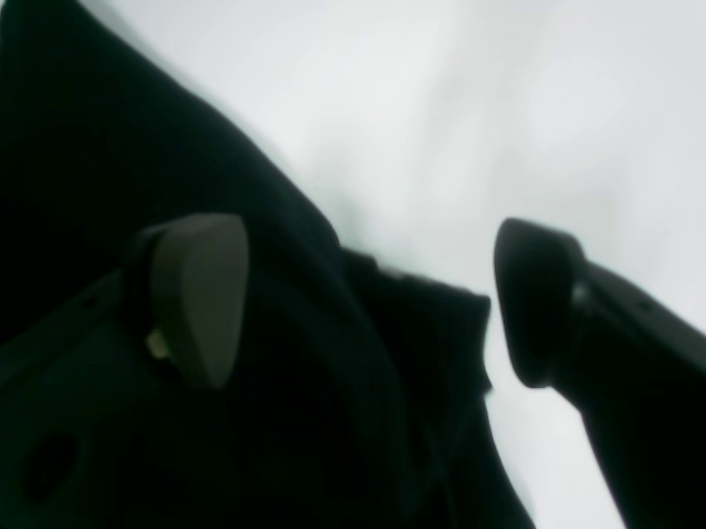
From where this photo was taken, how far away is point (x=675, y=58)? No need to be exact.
Around 22 cm
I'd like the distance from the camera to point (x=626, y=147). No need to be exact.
Around 22 cm
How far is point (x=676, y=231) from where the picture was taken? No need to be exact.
Around 21 cm
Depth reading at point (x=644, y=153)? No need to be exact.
Around 22 cm
